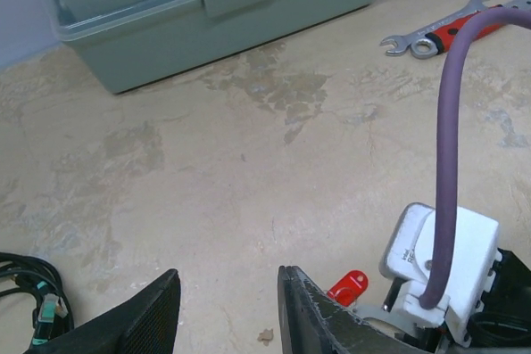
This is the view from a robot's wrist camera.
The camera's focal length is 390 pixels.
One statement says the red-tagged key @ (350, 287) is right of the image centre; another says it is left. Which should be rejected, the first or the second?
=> the second
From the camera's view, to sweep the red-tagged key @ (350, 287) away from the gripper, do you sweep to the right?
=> yes
